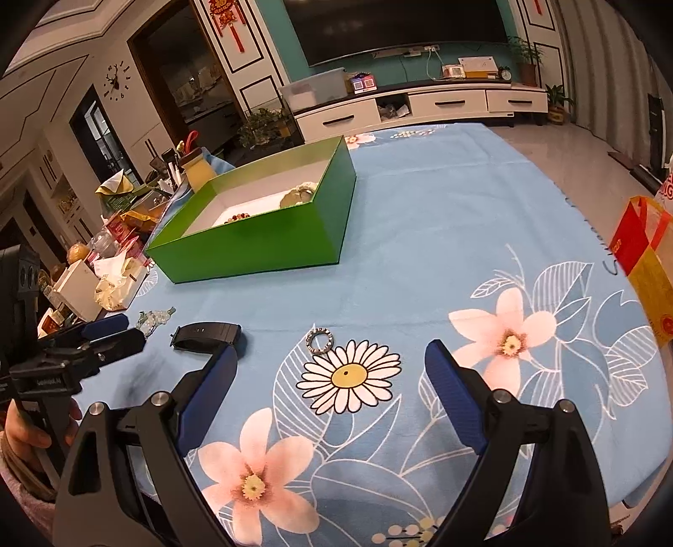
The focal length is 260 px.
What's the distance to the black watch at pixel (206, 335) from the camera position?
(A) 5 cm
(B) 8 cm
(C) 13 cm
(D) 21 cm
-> D
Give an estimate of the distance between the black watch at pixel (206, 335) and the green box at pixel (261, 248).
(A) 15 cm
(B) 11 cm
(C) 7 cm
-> B
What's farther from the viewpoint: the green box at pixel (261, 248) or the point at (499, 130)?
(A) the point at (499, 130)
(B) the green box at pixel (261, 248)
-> A
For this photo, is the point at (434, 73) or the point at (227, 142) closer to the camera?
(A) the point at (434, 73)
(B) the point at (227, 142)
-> A
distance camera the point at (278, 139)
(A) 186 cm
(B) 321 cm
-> A
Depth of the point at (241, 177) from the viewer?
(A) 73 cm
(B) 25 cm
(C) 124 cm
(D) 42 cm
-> D
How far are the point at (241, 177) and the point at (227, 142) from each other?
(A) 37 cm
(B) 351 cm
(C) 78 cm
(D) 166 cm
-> B
